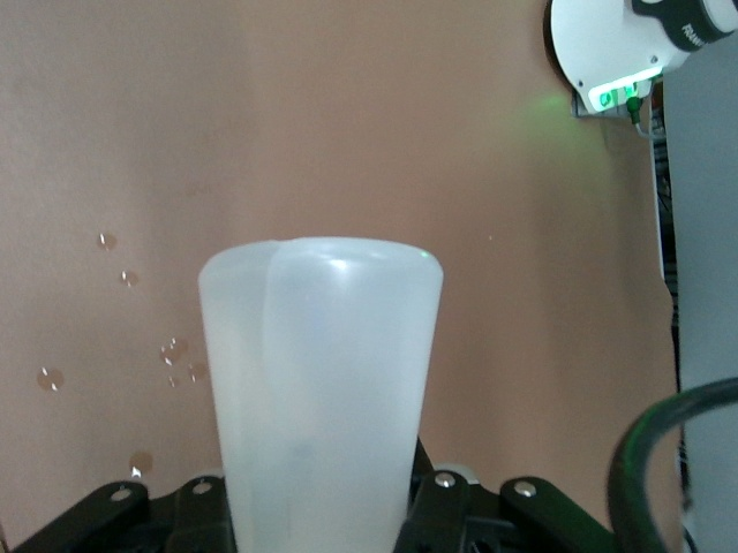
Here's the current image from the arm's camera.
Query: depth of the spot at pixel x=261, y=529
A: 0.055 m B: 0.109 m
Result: B
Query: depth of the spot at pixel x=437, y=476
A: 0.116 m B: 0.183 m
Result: A
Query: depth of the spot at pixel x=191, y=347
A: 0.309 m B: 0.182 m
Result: A
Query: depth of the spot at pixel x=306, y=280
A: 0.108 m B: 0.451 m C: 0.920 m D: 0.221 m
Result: A
